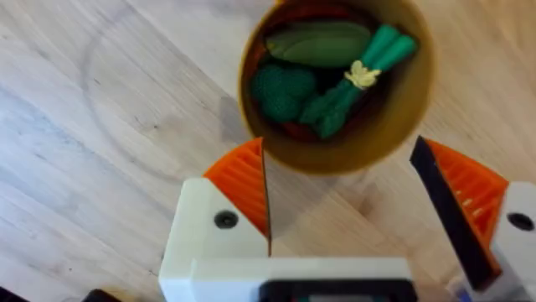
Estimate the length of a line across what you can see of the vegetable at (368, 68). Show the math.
True size ≈ 10.2 cm
Endpoints: (313, 126), (401, 34)
Apparent size = √((401 - 313)² + (126 - 34)²) = 127 px
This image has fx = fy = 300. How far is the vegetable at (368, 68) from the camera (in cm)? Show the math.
Depth = focal length · true size / apparent size = 300 · 10.2 / 127 = 24.1 cm
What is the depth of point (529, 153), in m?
0.344
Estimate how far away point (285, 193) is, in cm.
33.9
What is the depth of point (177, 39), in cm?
28.9
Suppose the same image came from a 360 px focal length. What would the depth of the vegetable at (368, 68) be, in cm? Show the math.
Depth = focal length · true size / apparent size = 360 · 10.2 / 127 = 28.9 cm
